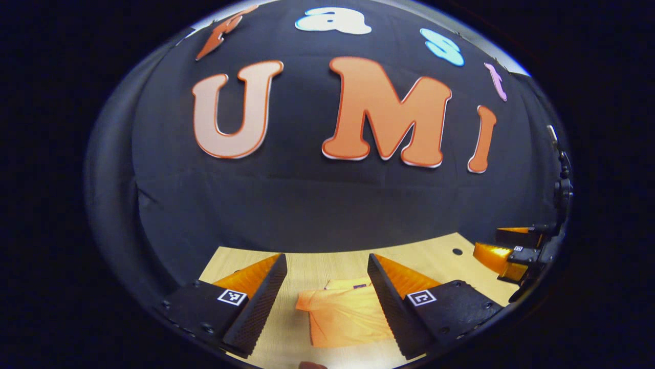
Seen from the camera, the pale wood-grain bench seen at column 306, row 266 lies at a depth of 50.1 centimetres.
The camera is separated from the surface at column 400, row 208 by 50.5 centimetres.
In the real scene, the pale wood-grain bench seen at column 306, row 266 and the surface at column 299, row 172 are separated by 35.9 centimetres, point to point.
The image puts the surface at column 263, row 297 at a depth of 7.8 centimetres.
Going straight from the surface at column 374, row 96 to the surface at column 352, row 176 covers 25.2 centimetres.
